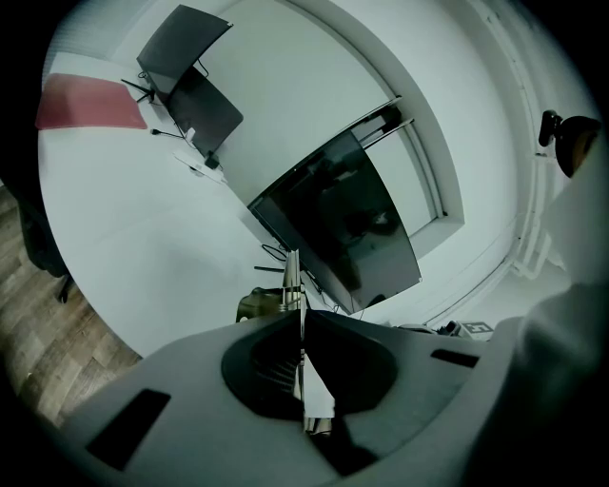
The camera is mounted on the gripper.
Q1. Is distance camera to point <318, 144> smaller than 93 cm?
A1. yes

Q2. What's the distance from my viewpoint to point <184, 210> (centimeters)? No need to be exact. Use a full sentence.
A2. The distance from the camera to point <184, 210> is 32 cm.

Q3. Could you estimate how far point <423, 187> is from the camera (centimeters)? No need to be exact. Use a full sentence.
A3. Point <423, 187> sits 75 cm from the camera.

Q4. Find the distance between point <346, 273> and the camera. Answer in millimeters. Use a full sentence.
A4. The z-distance from the camera to point <346, 273> is 498 mm.

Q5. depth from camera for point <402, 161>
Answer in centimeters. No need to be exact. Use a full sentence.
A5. Point <402, 161> sits 69 cm from the camera.

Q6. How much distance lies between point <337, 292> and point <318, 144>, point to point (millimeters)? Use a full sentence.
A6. The distance from point <337, 292> to point <318, 144> is 709 mm.

